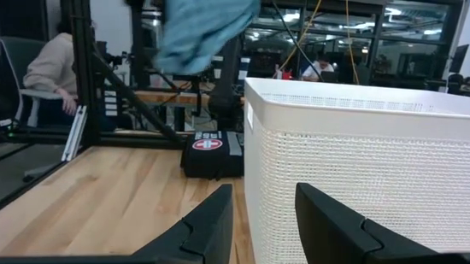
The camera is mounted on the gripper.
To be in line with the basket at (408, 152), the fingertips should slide 0.129 metres right.
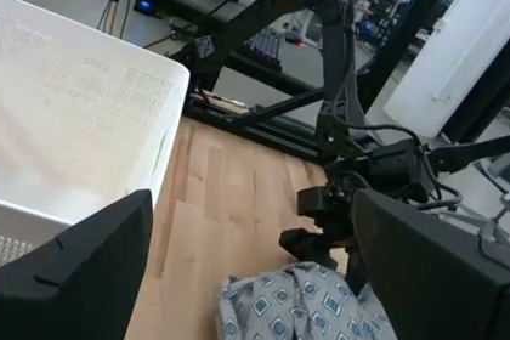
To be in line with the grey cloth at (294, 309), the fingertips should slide 0.062 metres right.
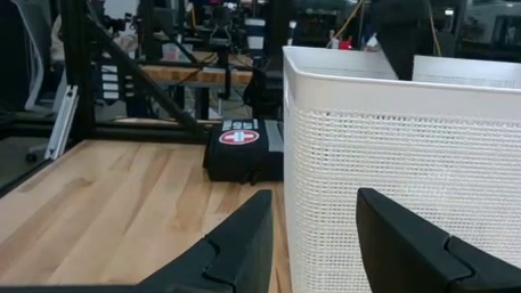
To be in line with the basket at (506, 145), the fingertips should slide 0.127 metres right.
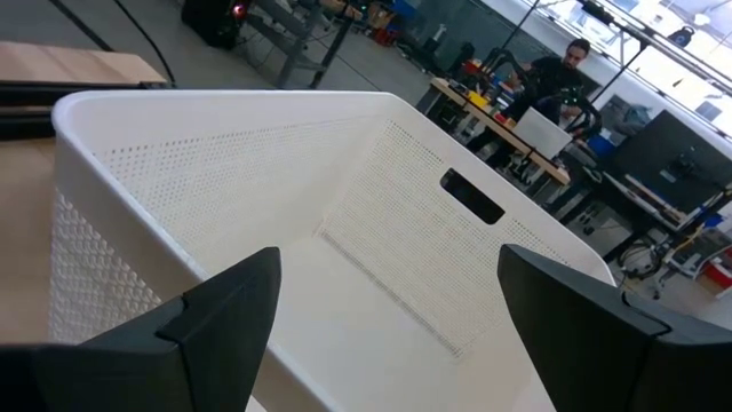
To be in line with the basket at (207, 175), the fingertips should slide 0.105 metres left.
